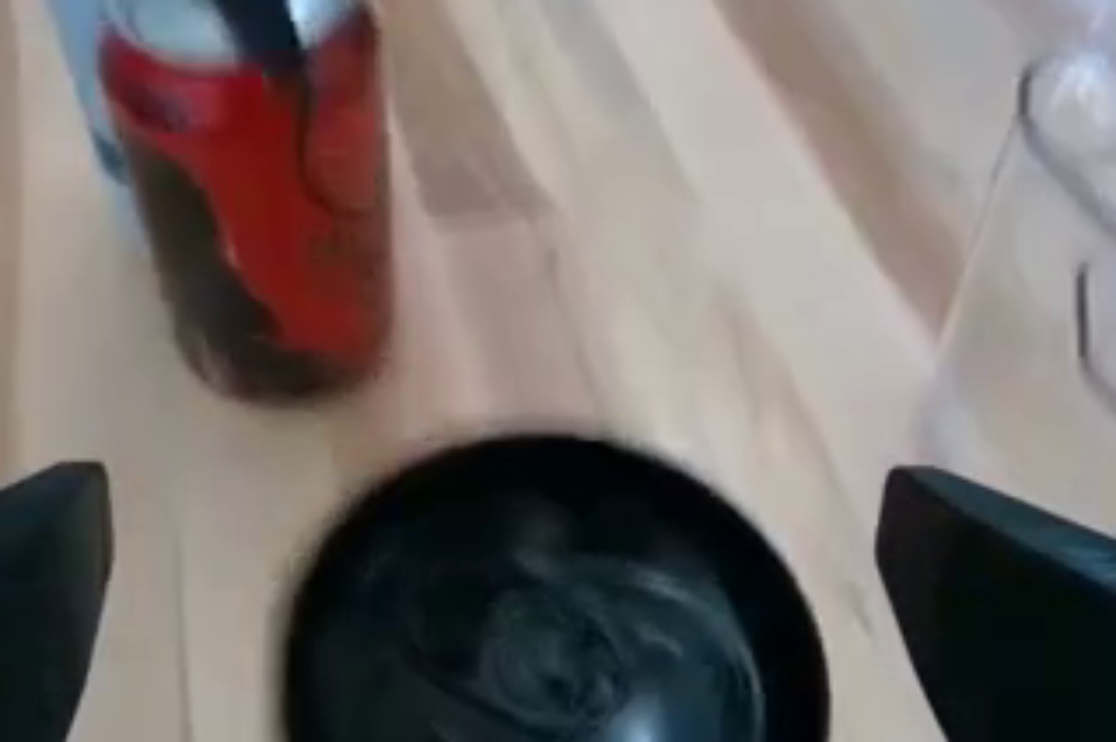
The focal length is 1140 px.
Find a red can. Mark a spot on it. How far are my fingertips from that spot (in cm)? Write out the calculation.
Where the fingertips would meet: at (507, 516), depth ~ 10.9 cm
Red can: at (253, 159), depth ~ 24.8 cm
Ahead = object depth - fingertip depth = 24.8 - 10.9 = 13.9 cm
Right of the fingertips ~ -4.2 cm
Down from the fingertips ~ -5.4 cm
Straight-line distance = sqrt(ahead**2 + right**2 + down**2) = sqrt(13.9**2 + (-4.2)**2 + (-5.4)**2) = 15.5 cm
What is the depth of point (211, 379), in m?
0.320
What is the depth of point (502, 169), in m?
0.385
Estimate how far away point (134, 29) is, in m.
0.242
